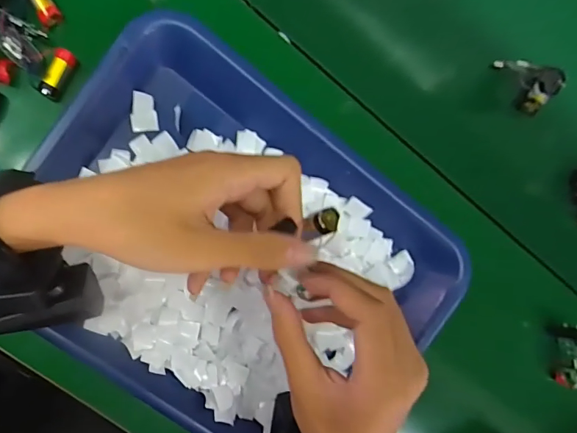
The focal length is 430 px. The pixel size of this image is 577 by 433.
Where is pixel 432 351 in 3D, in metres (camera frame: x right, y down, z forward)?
(0.220, 0.216, 0.721)

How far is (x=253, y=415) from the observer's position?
0.352 meters

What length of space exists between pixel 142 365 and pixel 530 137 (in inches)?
17.68

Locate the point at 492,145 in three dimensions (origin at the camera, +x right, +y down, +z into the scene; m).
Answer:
(0.222, -0.077, 0.548)

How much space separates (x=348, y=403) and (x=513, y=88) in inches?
13.61

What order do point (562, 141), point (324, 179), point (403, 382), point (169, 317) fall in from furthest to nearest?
point (562, 141)
point (324, 179)
point (169, 317)
point (403, 382)

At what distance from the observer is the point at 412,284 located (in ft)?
1.361

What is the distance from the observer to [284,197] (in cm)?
25.0

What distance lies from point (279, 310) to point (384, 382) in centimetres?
6.8

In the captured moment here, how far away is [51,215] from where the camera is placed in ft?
0.632

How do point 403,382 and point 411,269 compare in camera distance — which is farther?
point 411,269

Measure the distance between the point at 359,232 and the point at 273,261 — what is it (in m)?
0.173

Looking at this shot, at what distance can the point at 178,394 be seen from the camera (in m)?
0.320

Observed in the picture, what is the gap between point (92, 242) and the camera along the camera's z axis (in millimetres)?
192

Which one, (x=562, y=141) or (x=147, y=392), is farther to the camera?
(x=562, y=141)

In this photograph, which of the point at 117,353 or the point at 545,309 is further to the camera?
the point at 545,309

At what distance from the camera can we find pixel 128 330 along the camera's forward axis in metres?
0.313

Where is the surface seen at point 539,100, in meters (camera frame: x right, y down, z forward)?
(0.207, -0.097, 0.426)

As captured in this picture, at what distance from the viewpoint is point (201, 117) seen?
34.7 cm

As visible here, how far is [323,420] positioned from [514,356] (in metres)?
0.397

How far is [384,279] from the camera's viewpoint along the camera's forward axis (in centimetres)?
38.8

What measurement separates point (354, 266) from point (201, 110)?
0.184m

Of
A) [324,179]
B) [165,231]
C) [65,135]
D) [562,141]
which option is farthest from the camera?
[562,141]
